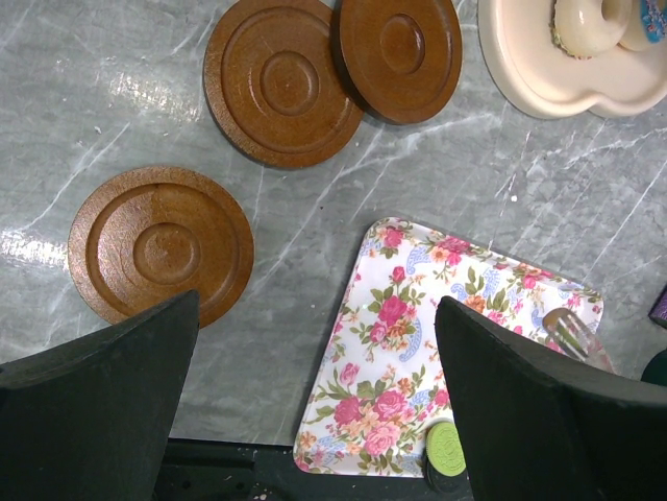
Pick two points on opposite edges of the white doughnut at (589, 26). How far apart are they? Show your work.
True size ≈ 6.1 cm
Edges: (556, 28), (626, 28)
Size in pixels = 626 − 556 = 70 px
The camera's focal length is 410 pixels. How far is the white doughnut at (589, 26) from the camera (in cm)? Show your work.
Depth = focal length × true size ÷ size in pixels = 410 × 6.1 ÷ 70 = 35.7 cm
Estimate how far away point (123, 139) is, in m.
0.24
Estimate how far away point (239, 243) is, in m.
0.28
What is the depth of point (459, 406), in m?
0.12
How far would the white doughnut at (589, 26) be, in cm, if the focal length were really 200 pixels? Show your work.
Depth = focal length × true size ÷ size in pixels = 200 × 6.1 ÷ 70 = 17.4 cm
